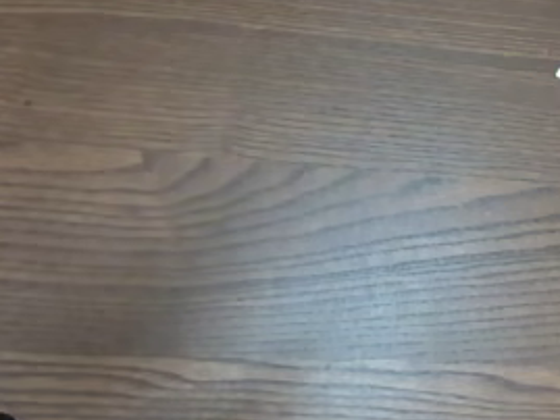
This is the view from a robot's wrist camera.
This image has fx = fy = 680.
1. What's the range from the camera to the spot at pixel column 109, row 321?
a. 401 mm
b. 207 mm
a.
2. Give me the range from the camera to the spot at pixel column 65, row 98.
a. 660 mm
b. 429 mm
b.
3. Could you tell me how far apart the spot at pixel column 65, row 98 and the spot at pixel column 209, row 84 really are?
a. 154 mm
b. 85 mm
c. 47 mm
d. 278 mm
b.
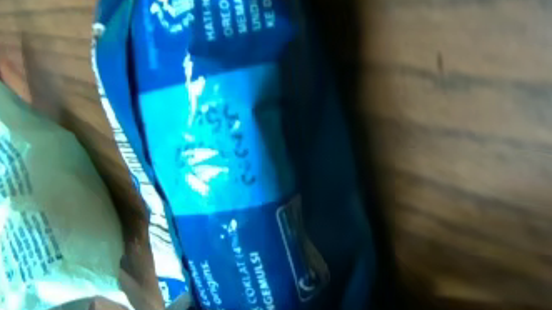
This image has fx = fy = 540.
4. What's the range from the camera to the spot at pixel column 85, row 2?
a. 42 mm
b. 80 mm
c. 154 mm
c.
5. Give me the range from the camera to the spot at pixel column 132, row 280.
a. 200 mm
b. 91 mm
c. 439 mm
a.
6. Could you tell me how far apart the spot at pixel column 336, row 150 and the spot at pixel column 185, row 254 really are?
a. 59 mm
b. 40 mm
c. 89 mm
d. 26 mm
d.
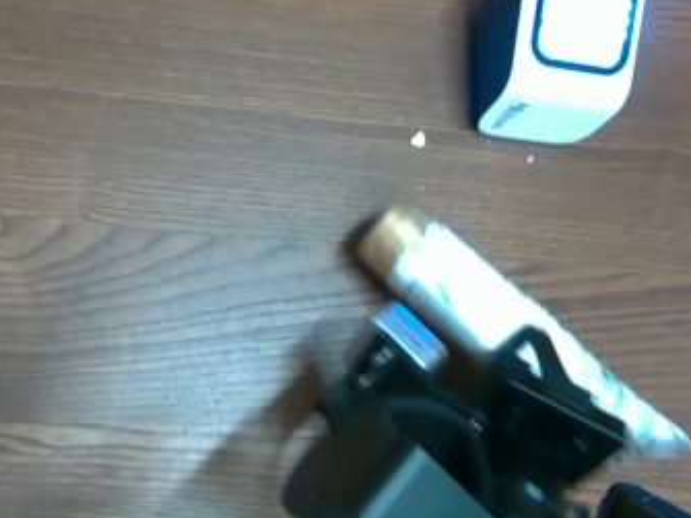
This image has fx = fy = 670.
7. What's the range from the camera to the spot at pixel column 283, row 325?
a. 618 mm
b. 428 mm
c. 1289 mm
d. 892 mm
b.
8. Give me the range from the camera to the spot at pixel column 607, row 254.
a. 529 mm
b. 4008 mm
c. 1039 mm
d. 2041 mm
a.
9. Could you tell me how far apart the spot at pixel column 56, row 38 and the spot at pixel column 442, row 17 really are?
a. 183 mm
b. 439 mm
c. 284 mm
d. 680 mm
c.
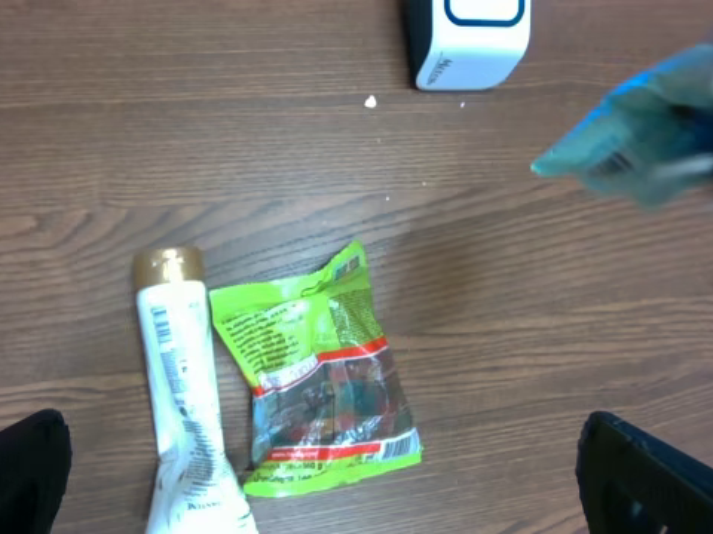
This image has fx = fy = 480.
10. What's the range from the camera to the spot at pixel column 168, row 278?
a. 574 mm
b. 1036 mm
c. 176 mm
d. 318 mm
d.
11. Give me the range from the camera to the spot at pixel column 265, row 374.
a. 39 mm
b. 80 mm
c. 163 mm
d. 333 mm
d.
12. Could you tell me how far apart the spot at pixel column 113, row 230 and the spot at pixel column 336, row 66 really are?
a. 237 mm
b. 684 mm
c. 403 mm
a.
